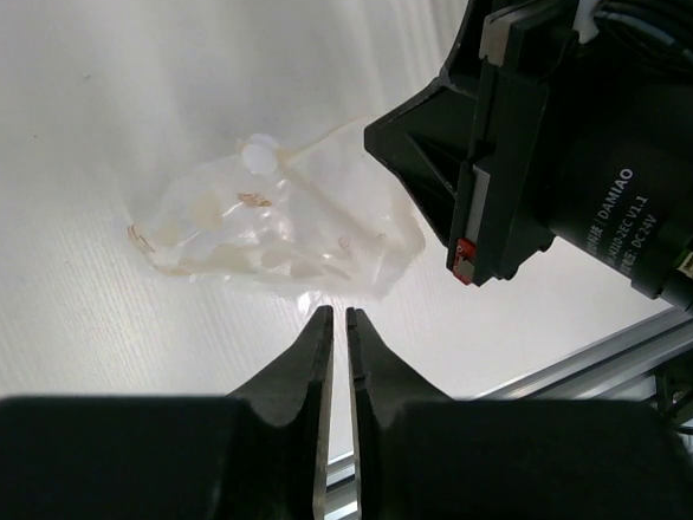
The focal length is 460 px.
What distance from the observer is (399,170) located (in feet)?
0.688

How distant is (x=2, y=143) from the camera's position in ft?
0.840

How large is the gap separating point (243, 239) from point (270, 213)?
0.082 ft

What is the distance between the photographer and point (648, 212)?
111mm

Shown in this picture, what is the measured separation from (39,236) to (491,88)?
0.265 metres

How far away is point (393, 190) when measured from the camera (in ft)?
1.088

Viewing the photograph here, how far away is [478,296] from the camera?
14.54 inches

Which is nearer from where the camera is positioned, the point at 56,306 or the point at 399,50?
the point at 56,306

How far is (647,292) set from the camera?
0.125 meters

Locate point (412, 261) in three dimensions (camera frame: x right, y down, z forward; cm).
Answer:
(4.9, 0.1, 34.6)

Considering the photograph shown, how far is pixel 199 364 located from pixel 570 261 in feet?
1.019

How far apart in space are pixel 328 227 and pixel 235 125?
0.090m

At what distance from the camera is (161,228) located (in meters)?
0.289

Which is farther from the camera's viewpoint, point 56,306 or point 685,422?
point 685,422

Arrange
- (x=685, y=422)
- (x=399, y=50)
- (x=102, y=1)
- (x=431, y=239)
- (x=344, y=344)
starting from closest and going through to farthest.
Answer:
(x=344, y=344), (x=102, y=1), (x=399, y=50), (x=431, y=239), (x=685, y=422)

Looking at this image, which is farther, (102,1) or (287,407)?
(102,1)

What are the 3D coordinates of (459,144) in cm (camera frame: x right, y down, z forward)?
(4.2, -4.3, 17.1)

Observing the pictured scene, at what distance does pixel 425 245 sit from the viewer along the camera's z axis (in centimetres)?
34.7

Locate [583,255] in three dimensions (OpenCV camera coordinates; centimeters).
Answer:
(20.6, -0.4, 39.6)

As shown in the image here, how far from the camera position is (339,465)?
108 millimetres

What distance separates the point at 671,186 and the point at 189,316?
0.893 ft

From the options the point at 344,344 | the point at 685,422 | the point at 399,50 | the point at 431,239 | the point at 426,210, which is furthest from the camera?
the point at 685,422
